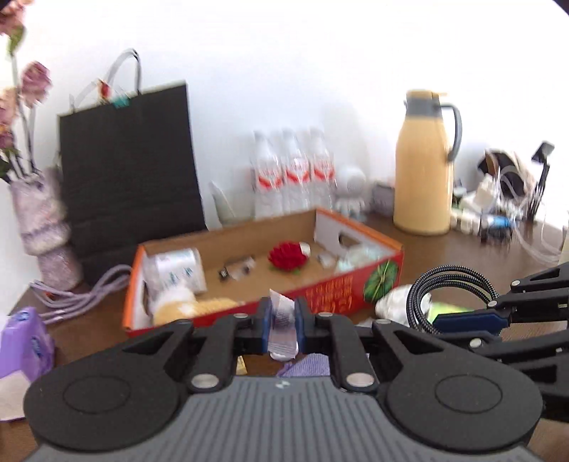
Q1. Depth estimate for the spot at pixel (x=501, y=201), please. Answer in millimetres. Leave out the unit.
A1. 629

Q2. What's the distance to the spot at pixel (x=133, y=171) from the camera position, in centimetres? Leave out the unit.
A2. 37.6

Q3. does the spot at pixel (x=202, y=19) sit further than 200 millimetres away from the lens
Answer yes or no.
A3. Yes.

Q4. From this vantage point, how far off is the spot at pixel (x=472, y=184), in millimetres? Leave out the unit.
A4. 853

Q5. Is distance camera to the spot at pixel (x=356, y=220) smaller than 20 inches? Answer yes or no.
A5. No.

